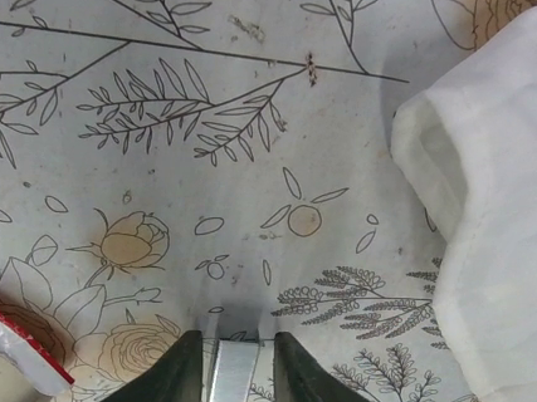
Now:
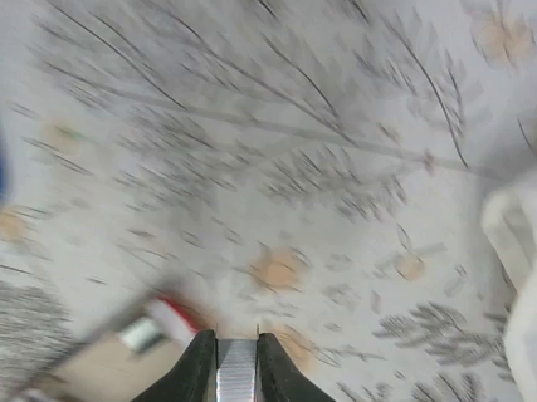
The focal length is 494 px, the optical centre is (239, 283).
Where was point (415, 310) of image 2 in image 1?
[319, 277]
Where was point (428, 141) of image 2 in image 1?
[306, 37]
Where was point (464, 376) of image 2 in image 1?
[390, 349]
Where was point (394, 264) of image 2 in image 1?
[283, 219]
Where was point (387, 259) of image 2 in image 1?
[273, 213]
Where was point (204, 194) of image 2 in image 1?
out of view
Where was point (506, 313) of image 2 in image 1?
[434, 268]
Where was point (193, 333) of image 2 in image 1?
[26, 341]
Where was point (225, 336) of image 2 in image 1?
[75, 336]
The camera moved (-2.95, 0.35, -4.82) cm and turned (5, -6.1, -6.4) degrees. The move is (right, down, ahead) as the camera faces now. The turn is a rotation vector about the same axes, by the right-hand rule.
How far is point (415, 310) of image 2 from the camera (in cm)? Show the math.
Match in image 1: (319, 277)
Lens distortion: small
With the camera's turn undone = (319, 277) rotated by (-5, 6.1, 6.4) degrees = (372, 333)
Disparity in x = 372 − 415 = -43 px
Pixels from centre = 372 − 239 = 133 px
Depth = (focal length × move right − pixels from centre × move ahead) / disparity = (494 × (-2.95) − 133 × (-4.82)) / (-43) = (-1457.3 − (-641.06)) / (-43) = -816.24 / (-43) = 19.0 cm
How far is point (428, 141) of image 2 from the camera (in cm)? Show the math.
Match in image 1: (306, 37)
Lens distortion: small
With the camera's turn undone = (306, 37) rotated by (-5, 6.1, 6.4) degrees = (381, 95)
Disparity in x = 381 − 428 = -47 px
Pixels from centre = 381 − 239 = 142 px
Depth = (focal length × move right − pixels from centre × move ahead) / disparity = (494 × (-2.95) − 142 × (-4.82)) / (-47) = (-1457.3 − (-684.44)) / (-47) = -772.86 / (-47) = 16.4 cm
